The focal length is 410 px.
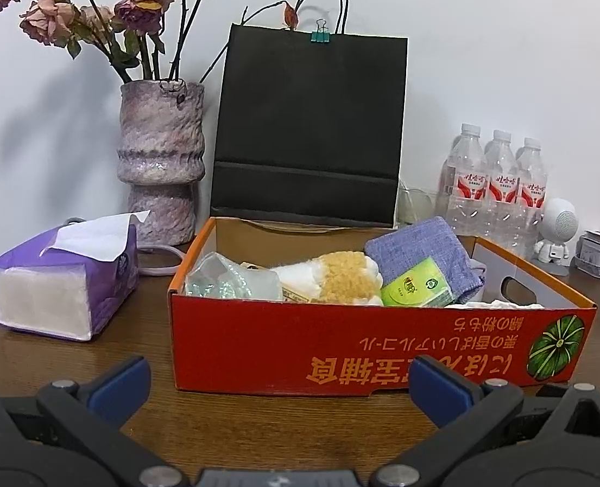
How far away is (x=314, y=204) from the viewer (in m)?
0.549

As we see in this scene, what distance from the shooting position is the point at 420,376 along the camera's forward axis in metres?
0.128

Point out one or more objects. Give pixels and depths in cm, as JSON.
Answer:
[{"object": "red cardboard box", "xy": [370, 337], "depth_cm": 24.2}]

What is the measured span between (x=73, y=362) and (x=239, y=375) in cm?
13.0

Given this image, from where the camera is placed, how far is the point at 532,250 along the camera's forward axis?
0.642 meters

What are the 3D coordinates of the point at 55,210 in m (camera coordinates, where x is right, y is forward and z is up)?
(-0.453, 0.655, 0.065)

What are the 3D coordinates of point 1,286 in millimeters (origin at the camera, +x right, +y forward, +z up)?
(-243, 265, -33)

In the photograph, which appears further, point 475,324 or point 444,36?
point 444,36

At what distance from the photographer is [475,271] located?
0.348 m

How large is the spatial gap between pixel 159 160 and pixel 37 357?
33.3 cm

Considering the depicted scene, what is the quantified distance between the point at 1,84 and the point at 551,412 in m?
0.900

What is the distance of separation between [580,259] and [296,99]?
62.4cm

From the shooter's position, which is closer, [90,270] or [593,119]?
[90,270]

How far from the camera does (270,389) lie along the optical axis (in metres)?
0.249

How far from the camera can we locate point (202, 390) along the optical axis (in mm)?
246

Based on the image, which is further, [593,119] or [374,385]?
[593,119]

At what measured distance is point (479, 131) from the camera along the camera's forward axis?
0.598m

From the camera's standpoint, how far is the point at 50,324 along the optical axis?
0.278 metres
